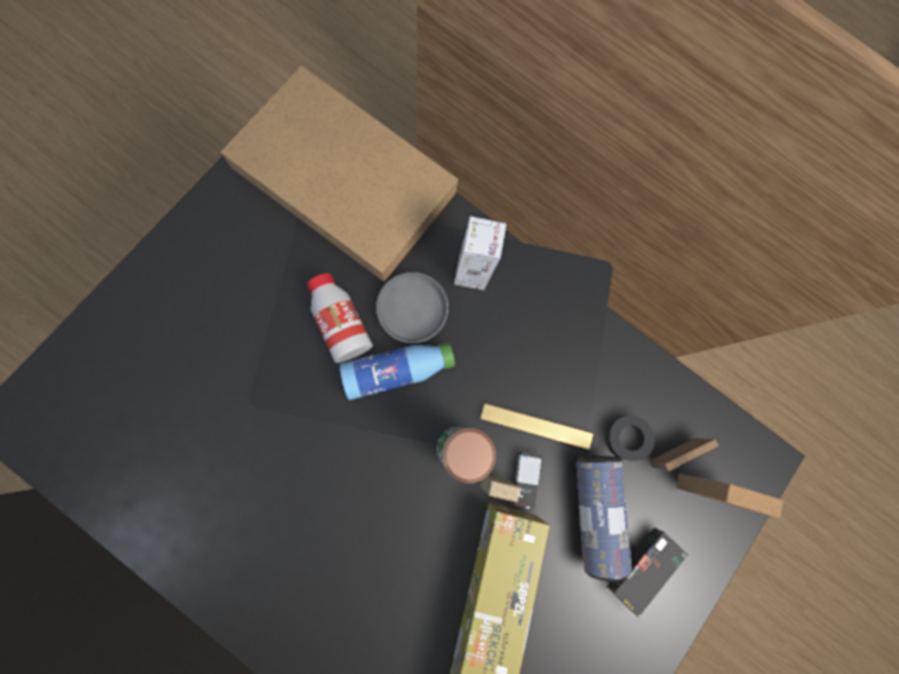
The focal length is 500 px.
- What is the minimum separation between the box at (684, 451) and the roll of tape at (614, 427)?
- 0.5 inches
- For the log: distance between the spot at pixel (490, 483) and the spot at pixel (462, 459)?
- 3.1 inches
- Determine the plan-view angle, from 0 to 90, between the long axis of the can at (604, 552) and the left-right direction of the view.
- 88°
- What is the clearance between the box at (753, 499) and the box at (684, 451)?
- 0.8 inches
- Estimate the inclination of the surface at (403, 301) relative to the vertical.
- 90°
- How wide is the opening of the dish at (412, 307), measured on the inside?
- 3.4 inches
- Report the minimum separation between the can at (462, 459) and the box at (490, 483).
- 0.7 inches
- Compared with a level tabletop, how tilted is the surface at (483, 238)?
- 0°
